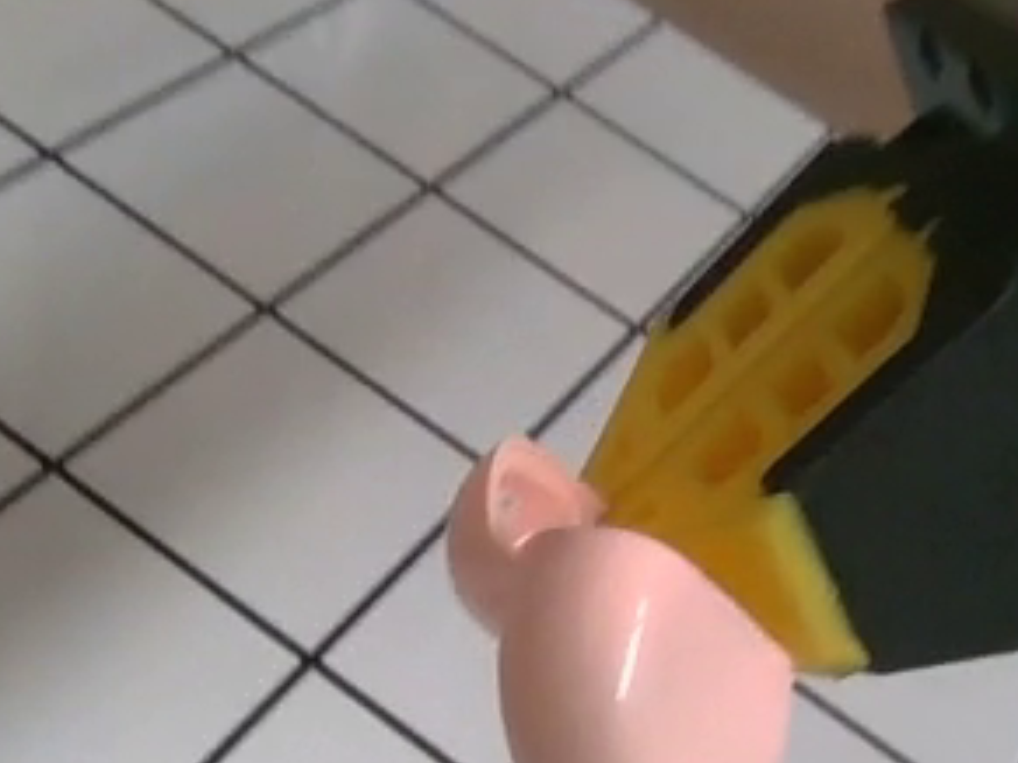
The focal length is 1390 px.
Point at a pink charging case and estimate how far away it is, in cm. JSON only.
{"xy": [641, 687], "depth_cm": 15.2}
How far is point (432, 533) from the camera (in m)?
0.446
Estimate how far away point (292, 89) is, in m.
0.554
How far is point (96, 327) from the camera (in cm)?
45.5
